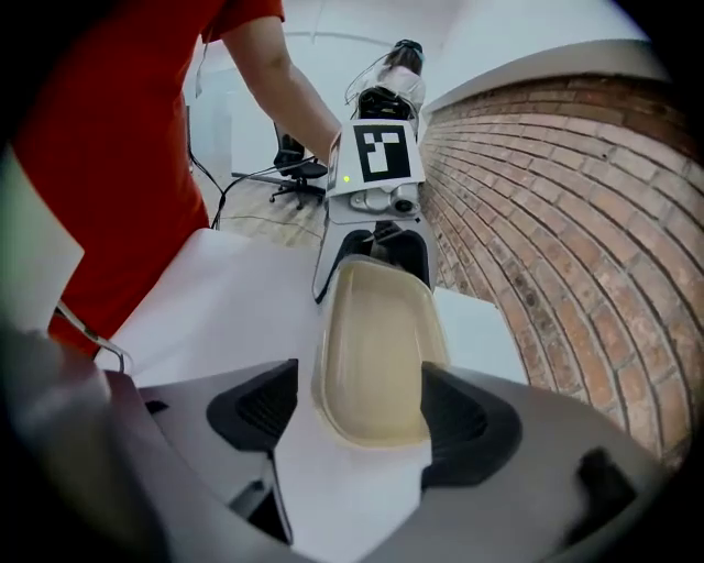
1. What is the depth value of the spot at column 487, row 306? (Unit: cm) Digits only.
29.0
2. I need to know if the spot at column 402, row 289 is closer than 30 centimetres to the camera. True or false?
true
3. Give me the depth of the tray. (Unit: cm) Digits only. Not visible? Then just say 'can't see it'.
17.6
